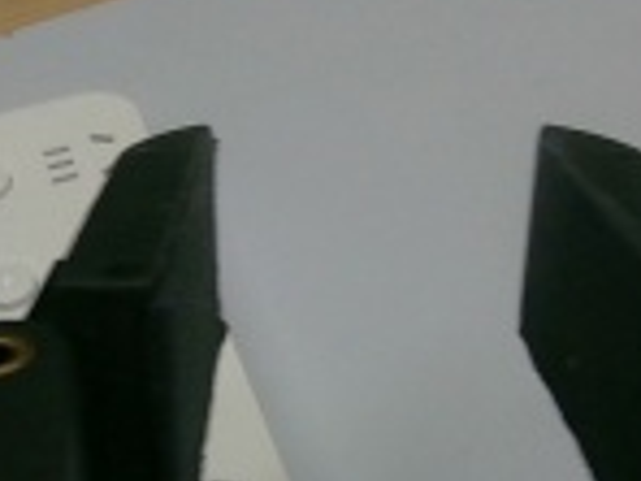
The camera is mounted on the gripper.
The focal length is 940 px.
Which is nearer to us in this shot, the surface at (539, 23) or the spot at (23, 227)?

The spot at (23, 227)

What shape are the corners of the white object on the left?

Rounded

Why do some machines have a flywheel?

A flywheel stores spinning energy and helps keep the machine's speed steady.

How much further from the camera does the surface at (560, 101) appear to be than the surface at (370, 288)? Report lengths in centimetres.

5.8 centimetres

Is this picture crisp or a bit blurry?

A bit blurry

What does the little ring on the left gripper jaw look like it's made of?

Brass-coloured metal

